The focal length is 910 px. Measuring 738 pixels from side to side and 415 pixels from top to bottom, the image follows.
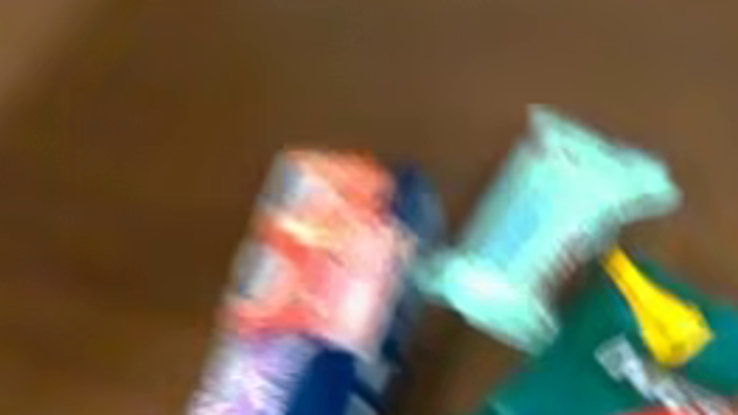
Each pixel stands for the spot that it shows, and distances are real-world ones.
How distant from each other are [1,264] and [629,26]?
1.337ft

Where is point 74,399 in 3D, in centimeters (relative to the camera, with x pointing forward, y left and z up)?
(50.0, 15.2, -10.1)

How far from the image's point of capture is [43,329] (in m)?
0.536

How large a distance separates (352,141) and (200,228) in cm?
10.2

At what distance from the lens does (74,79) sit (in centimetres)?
66.7

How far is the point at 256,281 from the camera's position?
445mm

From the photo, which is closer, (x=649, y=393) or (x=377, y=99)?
(x=649, y=393)

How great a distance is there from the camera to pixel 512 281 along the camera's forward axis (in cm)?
43.1

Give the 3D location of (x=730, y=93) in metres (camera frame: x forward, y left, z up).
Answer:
(0.512, -0.212, 0.067)

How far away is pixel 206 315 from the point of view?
20.13 inches

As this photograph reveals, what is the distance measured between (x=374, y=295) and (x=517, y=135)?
0.160 meters

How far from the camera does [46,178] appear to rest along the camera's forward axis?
0.611 m

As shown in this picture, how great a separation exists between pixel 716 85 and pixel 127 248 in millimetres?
359

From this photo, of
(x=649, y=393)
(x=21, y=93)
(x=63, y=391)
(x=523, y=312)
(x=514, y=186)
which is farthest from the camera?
(x=21, y=93)

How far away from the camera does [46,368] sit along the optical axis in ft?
1.695

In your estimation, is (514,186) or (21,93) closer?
(514,186)

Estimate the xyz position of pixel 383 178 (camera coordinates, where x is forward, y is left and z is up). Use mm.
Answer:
(469, -9, 15)

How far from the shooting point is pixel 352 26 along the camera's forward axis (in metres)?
0.631

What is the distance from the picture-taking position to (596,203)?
45.0 centimetres

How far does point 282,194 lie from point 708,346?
225 mm

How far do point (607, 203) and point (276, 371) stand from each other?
18.2 cm

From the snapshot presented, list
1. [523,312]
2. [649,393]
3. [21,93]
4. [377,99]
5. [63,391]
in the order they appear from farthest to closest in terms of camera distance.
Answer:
1. [21,93]
2. [377,99]
3. [63,391]
4. [523,312]
5. [649,393]

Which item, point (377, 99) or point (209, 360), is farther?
point (377, 99)
